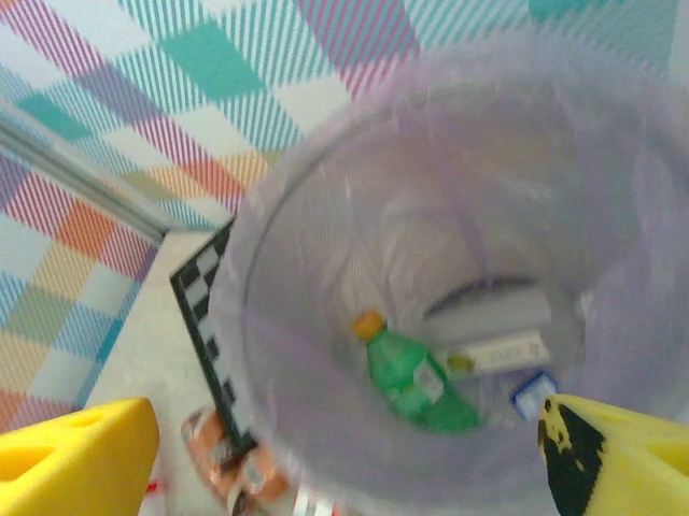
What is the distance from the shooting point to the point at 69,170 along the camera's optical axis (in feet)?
2.479

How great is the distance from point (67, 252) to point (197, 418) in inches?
18.05

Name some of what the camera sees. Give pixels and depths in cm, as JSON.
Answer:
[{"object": "bin", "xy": [280, 280], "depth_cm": 31.8}, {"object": "green bottle", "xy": [415, 382], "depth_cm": 37.6}]

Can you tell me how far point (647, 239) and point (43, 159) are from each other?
853mm

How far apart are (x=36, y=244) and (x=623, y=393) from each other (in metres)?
0.861

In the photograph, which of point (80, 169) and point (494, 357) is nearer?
point (494, 357)

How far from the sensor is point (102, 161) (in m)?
0.718

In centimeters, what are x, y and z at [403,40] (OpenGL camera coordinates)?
(5.4, 18.6, -35.6)

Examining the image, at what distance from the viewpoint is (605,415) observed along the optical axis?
7.8cm

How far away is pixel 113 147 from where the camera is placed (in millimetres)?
664

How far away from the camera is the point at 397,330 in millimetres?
443

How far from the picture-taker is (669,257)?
0.186 m

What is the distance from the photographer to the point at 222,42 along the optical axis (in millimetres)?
412

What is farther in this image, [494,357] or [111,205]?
[111,205]

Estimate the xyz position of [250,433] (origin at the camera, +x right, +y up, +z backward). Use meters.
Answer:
(-0.109, -0.213, -0.513)

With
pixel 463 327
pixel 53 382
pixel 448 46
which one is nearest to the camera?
pixel 448 46

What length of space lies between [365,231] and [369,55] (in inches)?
6.29

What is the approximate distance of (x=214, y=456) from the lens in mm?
507
